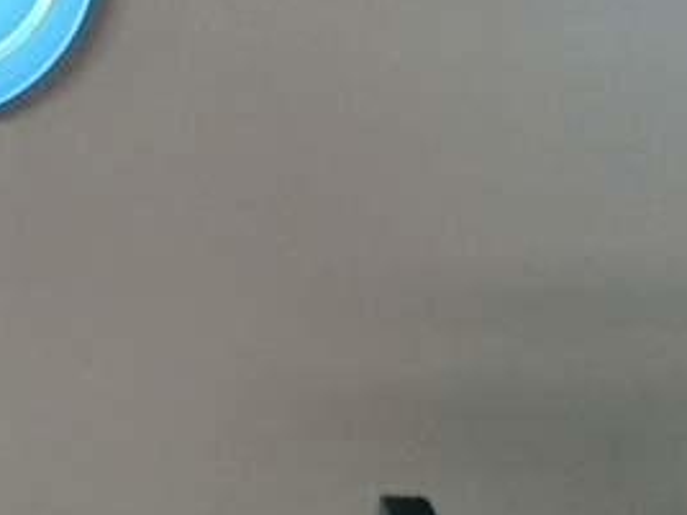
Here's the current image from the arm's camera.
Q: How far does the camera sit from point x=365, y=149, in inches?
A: Approximately 22.8 in
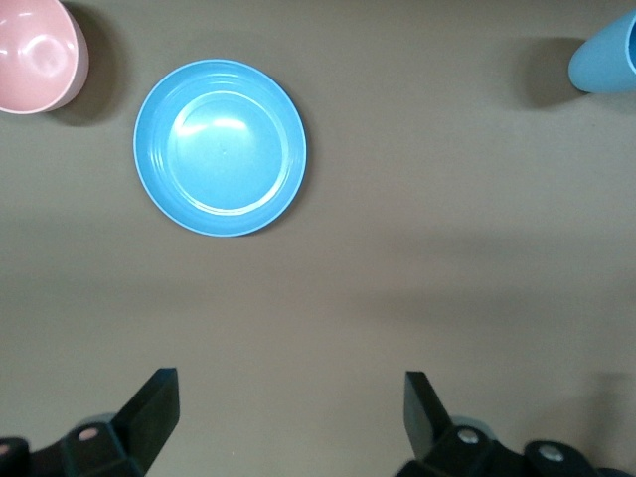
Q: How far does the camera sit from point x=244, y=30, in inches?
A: Approximately 17.2 in
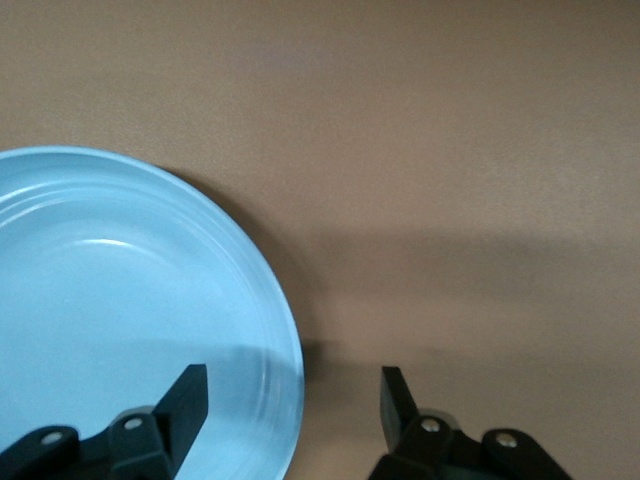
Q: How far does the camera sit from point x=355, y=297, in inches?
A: Approximately 7.2 in
